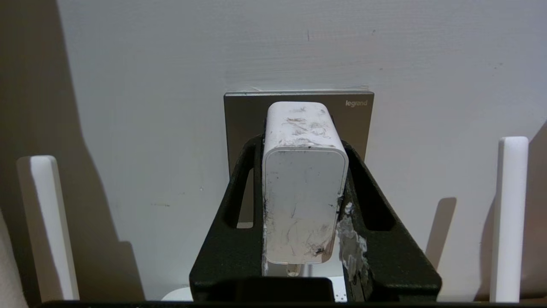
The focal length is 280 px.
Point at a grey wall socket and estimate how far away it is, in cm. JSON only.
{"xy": [242, 124], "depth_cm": 17.0}
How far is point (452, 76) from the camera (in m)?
0.171
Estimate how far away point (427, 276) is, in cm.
6.9
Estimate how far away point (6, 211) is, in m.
0.205
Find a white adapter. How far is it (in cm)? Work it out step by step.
Pixel: (304, 193)
Edges: (263, 185), (344, 187)
Apparent size = √((344 − 263)² + (187 − 185)²) = 81 px
Real size ≈ 3.0 cm
Depth = focal length × real size / apparent size = 280 × 3.0 / 81 = 10.4 cm
